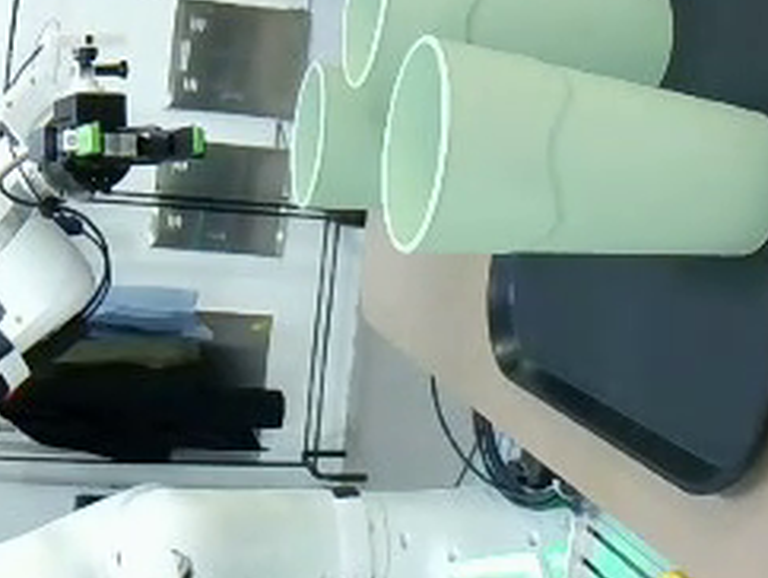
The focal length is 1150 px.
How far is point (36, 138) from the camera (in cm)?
96.3
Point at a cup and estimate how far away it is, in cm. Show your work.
Pixel: (515, 157)
Opposite edges: (585, 74), (585, 252)
Span in the image = 252 − 74 = 178 px
True span ≈ 7.1 cm
Depth = focal length × true span / span in the image = 1150 × 7.1 / 178 = 45.9 cm
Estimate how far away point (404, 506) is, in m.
1.010
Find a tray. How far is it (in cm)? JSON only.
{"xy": [658, 350], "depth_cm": 57.4}
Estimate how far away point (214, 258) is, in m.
4.135
